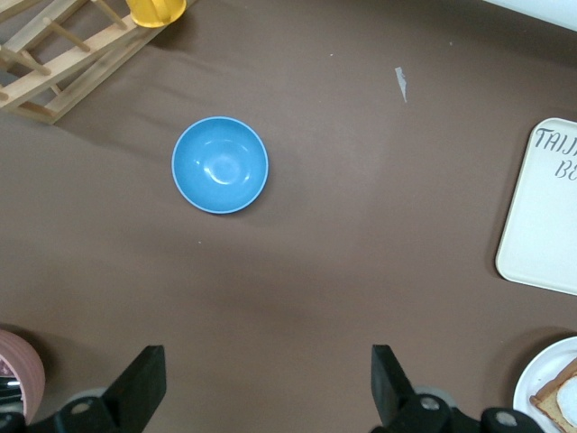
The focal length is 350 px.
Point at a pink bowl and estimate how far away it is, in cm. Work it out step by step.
Position in the image: (19, 355)
Edge pixels: (9, 332), (39, 405)
Size in the image = sqrt((39 - 9)^2 + (405 - 332)^2) = 79 px
Real size: about 11.8 cm
Distance from the camera = focal length * real size / size in the image = 350 * 11.8 / 79 = 52.3 cm
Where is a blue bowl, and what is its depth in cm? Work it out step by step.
Position in the image: (219, 157)
Edge pixels: (220, 116), (220, 213)
Size in the image = 213 - 116 = 97 px
Real size: about 13.6 cm
Distance from the camera = focal length * real size / size in the image = 350 * 13.6 / 97 = 49.1 cm
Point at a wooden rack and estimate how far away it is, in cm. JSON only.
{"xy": [96, 56], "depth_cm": 46.5}
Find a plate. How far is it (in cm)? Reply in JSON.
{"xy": [545, 365], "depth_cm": 56.9}
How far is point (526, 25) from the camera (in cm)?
53.0
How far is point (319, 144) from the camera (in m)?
0.539
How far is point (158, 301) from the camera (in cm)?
55.8
